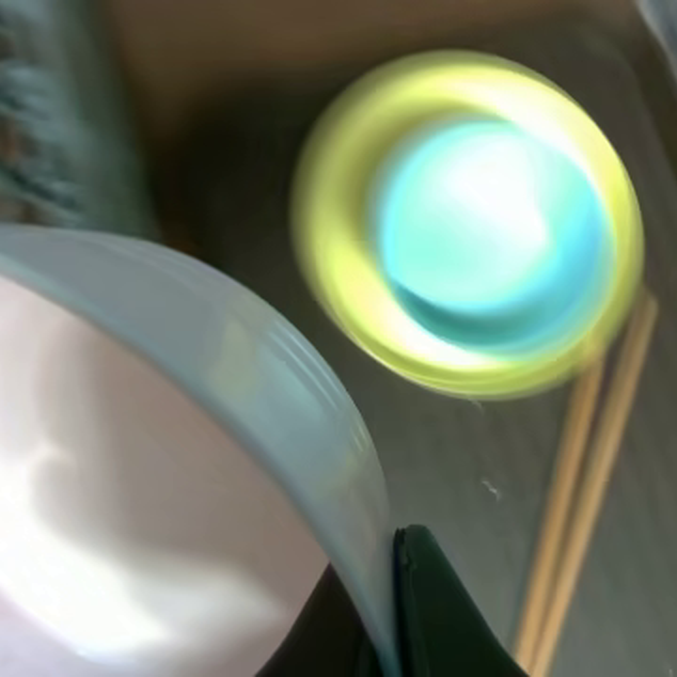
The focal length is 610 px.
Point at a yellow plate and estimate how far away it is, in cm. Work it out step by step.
Location: (437, 85)
Opposite edges: (340, 98), (597, 354)
Size in the image = sqrt((597 - 340)**2 + (354 - 98)**2) = 363 px
Actual size ~ 21.1 cm
Depth = focal length * actual size / size in the image = 610 * 21.1 / 363 = 35.5 cm
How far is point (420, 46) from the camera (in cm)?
36.7
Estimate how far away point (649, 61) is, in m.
0.373
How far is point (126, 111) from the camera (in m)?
0.345
